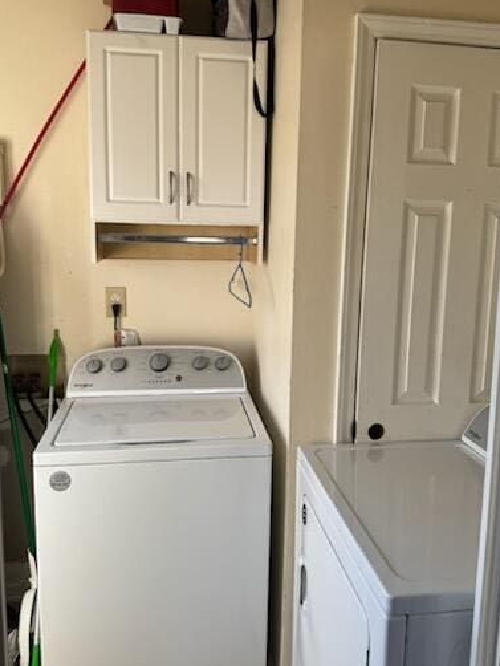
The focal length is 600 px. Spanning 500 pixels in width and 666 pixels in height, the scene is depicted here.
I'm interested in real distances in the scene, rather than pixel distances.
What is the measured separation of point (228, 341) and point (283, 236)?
2.42 feet

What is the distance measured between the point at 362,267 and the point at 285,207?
30cm

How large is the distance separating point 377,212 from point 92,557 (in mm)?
1318

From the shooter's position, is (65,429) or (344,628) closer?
(344,628)

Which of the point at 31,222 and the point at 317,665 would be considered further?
the point at 31,222

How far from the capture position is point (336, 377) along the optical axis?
1801 millimetres

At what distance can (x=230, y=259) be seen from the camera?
2406 mm

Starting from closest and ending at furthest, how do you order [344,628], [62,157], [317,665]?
[344,628] < [317,665] < [62,157]

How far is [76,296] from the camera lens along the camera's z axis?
237cm

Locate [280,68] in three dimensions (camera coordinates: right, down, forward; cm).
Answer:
(10, -86, 190)

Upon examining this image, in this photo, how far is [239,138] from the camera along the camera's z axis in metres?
2.02

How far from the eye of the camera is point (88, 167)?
2.26 metres

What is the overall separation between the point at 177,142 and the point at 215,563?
1.36 m

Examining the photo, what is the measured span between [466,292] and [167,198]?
1.02m

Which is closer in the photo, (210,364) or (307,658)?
(307,658)

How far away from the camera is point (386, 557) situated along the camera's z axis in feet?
4.11

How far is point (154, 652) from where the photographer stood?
189 centimetres

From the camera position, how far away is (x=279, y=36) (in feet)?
6.28

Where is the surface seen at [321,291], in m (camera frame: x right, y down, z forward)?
(0.21, -0.12, 1.75)

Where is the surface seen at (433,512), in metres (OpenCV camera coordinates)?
(0.44, 0.43, 1.45)

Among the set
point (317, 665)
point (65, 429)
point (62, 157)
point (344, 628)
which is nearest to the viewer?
point (344, 628)

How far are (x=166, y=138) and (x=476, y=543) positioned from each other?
1.51 meters

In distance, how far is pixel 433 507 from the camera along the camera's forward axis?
1.48 m
